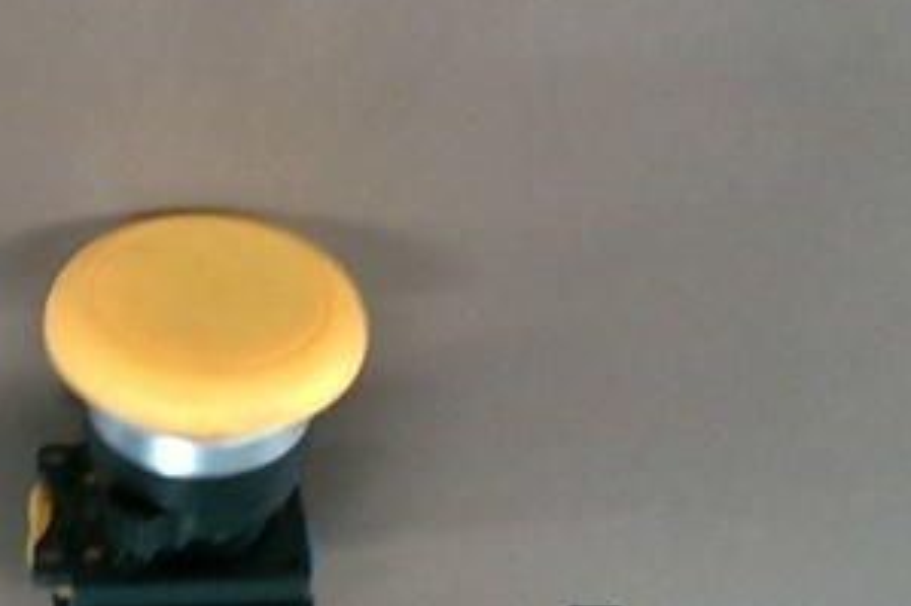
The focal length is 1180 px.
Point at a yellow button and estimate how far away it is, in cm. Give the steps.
Pixel: (190, 324)
Endpoints: (47, 327), (367, 327)
Apparent span = 367 - 47 = 320 px
Physical span ≈ 3.9 cm
Distance from the camera = focal length × physical span / apparent span = 1180 × 3.9 / 320 = 14.4 cm
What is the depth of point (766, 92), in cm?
16.4
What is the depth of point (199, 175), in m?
0.15
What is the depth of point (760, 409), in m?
0.19
